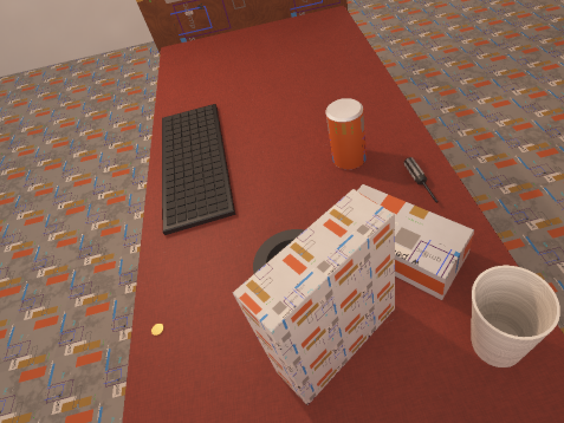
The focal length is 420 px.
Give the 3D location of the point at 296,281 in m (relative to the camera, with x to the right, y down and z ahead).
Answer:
(0.014, 0.067, 0.404)

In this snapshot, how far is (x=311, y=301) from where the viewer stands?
0.402m

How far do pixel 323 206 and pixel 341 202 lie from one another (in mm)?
283

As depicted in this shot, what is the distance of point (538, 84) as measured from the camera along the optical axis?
72.55 inches

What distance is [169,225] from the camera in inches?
30.10

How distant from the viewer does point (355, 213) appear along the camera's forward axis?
0.443m

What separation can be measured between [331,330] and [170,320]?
0.290m

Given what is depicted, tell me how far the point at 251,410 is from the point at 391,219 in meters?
0.307

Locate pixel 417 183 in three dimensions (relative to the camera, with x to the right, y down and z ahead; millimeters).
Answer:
(240, -49, 718)

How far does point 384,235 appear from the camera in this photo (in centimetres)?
44.3

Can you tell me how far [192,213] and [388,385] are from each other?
437 mm

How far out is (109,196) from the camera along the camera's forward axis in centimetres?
190.8

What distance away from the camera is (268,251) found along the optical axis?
0.640 meters

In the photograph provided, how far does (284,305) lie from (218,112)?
2.277 feet

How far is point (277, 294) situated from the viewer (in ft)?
1.311

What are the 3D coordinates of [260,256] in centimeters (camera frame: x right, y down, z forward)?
(-3.1, 6.8, 63.6)

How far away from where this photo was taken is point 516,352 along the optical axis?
1.496 feet

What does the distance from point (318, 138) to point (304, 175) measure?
0.108 m
